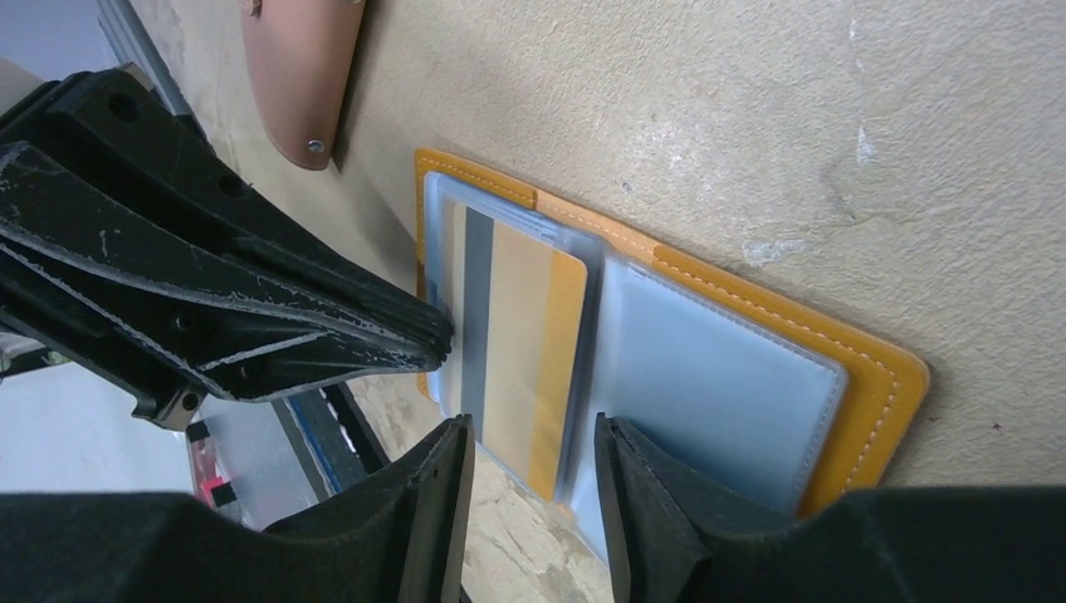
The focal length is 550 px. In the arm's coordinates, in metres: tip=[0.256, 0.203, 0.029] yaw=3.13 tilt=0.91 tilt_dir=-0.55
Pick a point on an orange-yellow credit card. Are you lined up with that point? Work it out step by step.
Orange-yellow credit card: pixel (522, 353)
Spot straight below the gripper: (575, 421)
Error right in the picture ~ -0.020 m
Error up in the picture ~ 0.016 m
Picture right, in the arm's axes = (cos(yaw), sin(yaw)) = (cos(3.13), sin(3.13)) = (-1.000, 0.012)
Picture up, in the arm's axes = (-sin(yaw), cos(yaw)) = (-0.012, -1.000)
Move = error right * picture right + error up * picture up = -0.020 * (-1.000, 0.012) + 0.016 * (-0.012, -1.000) = (0.020, -0.016) m
Target = tip + move = (0.256, 0.203) + (0.020, -0.016) = (0.276, 0.187) m
Length of the move = sqrt(0.020**2 + (-0.016)**2) = 0.026 m
Lined up (within 0.02 m)? 0.026 >= 0.02, so no
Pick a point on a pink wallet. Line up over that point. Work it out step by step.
Pink wallet: pixel (302, 76)
Spot straight below the gripper: (575, 421)
Error right in the picture ~ -0.136 m
Error up in the picture ~ 0.099 m
Picture right, in the arm's axes = (cos(yaw), sin(yaw)) = (cos(3.13), sin(3.13)) = (-1.000, 0.012)
Picture up, in the arm's axes = (-sin(yaw), cos(yaw)) = (-0.012, -1.000)
Move = error right * picture right + error up * picture up = -0.136 * (-1.000, 0.012) + 0.099 * (-0.012, -1.000) = (0.135, -0.101) m
Target = tip + move = (0.256, 0.203) + (0.135, -0.101) = (0.391, 0.102) m
Length of the move = sqrt(0.135**2 + (-0.101)**2) = 0.169 m
Lined up before the move (within 0.02 m)? 0.169 >= 0.02, so no
